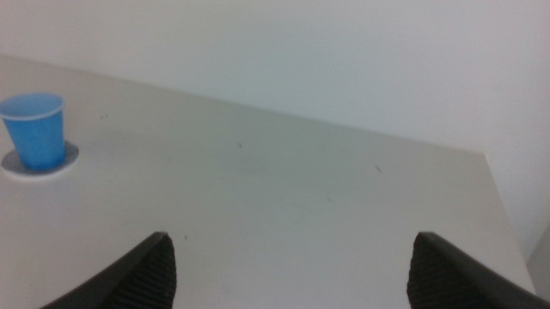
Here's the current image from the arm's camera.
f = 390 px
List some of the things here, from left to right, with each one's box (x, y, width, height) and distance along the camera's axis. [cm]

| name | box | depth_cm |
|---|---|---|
| blue plastic cup | [0, 93, 65, 78] | 44.0 |
| gray round coaster | [1, 141, 78, 39] | 48.6 |

